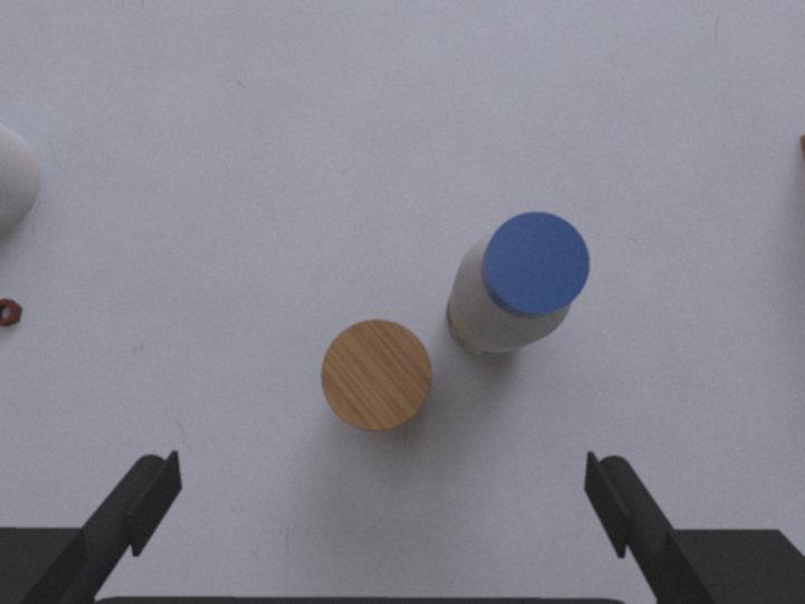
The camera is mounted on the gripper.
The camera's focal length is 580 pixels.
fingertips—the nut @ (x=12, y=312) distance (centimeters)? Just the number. 26.7
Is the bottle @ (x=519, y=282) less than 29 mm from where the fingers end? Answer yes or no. no
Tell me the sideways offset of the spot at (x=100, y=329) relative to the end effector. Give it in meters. 0.157 to the left
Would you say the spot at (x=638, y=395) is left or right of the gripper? right
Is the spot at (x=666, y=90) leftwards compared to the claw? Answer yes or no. no
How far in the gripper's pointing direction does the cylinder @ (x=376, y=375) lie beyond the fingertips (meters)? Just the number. 0.107
